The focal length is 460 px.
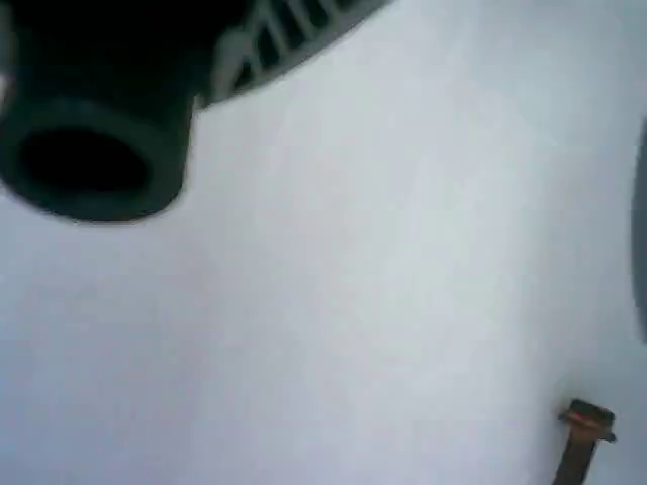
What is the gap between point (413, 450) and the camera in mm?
277

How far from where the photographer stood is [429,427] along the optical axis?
0.905 ft

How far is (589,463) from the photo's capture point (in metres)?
0.246

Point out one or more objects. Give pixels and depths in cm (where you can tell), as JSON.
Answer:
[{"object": "dark hollow sleeve", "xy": [96, 152]}, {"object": "bolt", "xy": [581, 445], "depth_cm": 24.8}]

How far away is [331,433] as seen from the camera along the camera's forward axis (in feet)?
0.958

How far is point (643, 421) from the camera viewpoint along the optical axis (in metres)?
0.245

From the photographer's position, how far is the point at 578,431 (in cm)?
24.9

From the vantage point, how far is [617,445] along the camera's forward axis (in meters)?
0.246

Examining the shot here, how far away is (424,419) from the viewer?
0.277 metres
